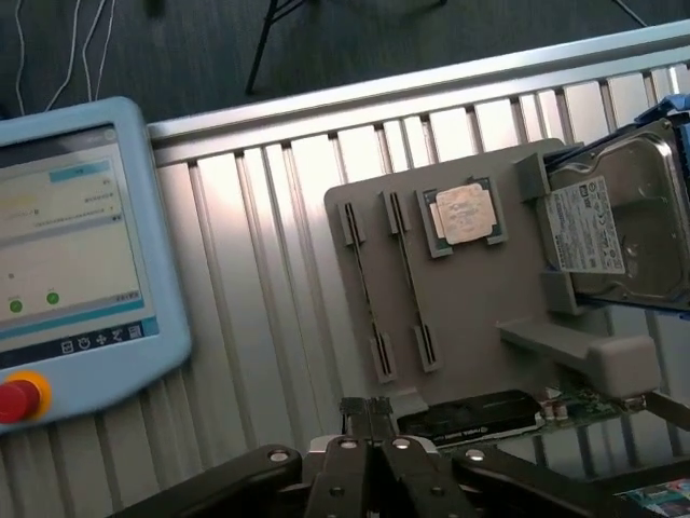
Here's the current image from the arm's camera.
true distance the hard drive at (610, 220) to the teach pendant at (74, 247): 0.372 meters
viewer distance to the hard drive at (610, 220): 0.259 meters
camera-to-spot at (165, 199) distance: 0.349 meters
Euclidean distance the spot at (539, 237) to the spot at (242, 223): 0.248 meters
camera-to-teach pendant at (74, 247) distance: 0.317 meters
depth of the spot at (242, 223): 0.352 meters
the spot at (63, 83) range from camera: 1.185 meters
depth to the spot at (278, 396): 0.351 meters
